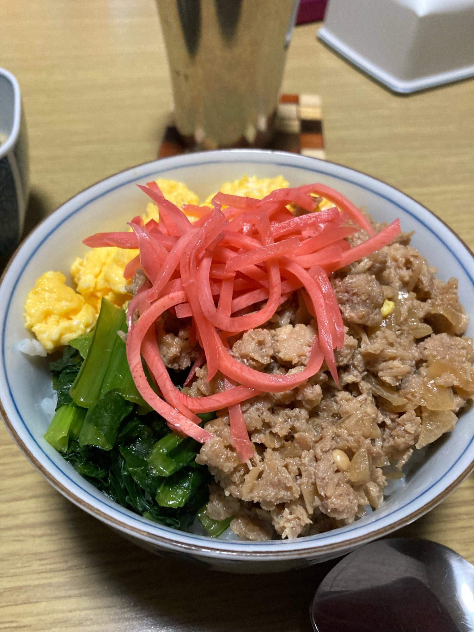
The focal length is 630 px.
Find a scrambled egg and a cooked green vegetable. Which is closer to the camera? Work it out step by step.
Scrambled egg: pixel (108, 271), depth ≈ 21.6 cm
Cooked green vegetable: pixel (122, 435), depth ≈ 18.3 cm
Comparison: 18.3 < 21.6
Answer: cooked green vegetable
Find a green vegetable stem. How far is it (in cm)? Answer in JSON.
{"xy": [105, 361], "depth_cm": 19.4}
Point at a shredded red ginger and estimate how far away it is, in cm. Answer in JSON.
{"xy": [232, 288], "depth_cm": 18.1}
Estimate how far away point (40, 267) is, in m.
0.212
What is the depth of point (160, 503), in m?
0.175
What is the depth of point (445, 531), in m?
0.194
